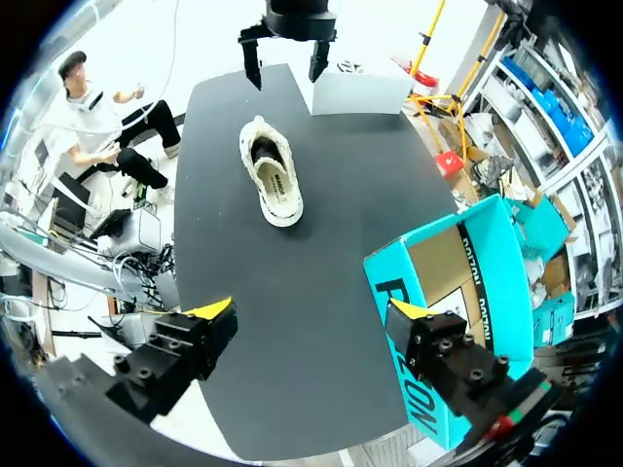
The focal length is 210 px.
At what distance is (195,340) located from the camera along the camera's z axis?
63 mm

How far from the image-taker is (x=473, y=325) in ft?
1.109

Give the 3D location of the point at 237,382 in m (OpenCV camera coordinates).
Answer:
(-0.140, 0.279, 0.283)

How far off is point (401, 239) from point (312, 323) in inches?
8.36

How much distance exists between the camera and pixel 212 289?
0.338 meters

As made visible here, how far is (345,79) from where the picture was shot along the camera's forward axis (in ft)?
1.281

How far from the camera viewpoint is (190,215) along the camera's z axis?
38.1 cm

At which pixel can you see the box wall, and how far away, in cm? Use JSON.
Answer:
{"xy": [467, 291], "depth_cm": 36.8}

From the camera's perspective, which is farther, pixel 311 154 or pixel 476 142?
pixel 476 142

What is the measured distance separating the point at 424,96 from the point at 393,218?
1.947 metres

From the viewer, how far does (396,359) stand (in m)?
0.300

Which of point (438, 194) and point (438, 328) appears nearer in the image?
point (438, 328)

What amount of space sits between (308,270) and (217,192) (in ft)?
0.833

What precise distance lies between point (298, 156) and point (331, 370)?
450 millimetres

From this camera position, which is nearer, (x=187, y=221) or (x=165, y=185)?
(x=187, y=221)

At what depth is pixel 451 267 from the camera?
383 mm

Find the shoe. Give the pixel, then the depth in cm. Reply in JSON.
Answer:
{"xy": [273, 170], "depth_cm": 39.1}

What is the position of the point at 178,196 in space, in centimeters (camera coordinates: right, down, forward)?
(-30.9, -8.3, 39.3)

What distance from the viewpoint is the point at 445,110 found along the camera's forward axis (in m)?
1.512
